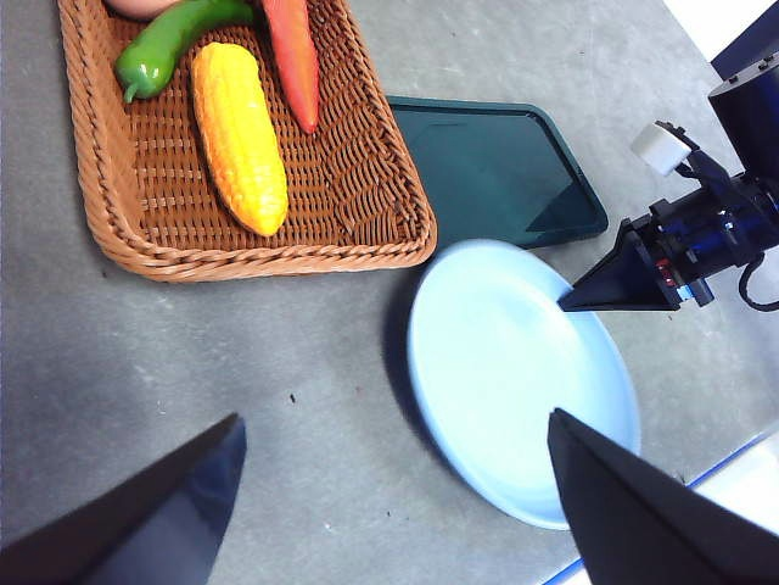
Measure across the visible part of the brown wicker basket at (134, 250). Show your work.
Real size ≈ 20.1 cm
Opposite edges: (75, 144), (396, 123)
Apparent size = sqrt((396 - 75)^2 + (144 - 123)^2) = 322 px
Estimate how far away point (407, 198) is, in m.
0.365
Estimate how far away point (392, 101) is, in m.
0.491
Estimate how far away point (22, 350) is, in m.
0.274
